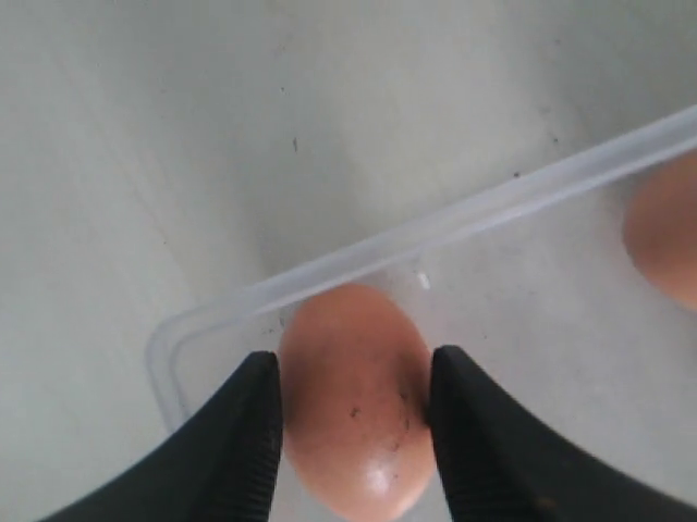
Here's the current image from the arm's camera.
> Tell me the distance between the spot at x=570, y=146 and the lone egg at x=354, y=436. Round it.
4 inches
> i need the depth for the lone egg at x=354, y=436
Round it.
4 inches
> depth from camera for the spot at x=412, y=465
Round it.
5 inches
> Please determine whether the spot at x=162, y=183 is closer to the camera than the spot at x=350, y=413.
No
